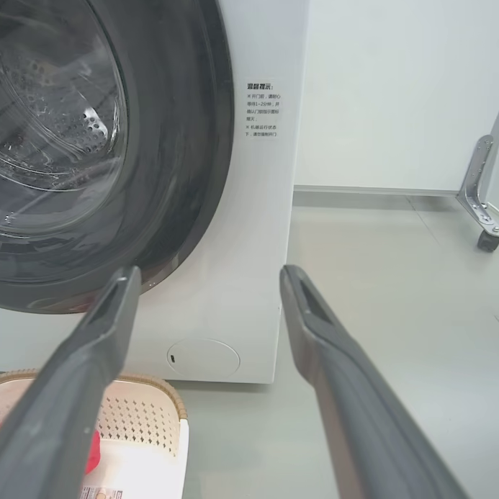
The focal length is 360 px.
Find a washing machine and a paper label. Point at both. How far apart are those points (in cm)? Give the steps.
Washing machine: pixel (30, 130), depth ~ 39.4 cm
Paper label: pixel (264, 101), depth ~ 32.3 cm
Offset in the image plane ~ 25.1 cm
Depth offset = 39.4 - 32.3 = 7.1 cm
Straight-line distance = sqrt(offset in the image plane**2 + depth offset**2) = sqrt(25.1**2 + 7.1**2) = 26.1 cm
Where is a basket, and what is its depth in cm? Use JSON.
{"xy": [142, 424], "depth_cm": 50.0}
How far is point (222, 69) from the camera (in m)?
0.29
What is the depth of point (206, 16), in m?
0.27
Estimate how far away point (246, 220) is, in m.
0.40
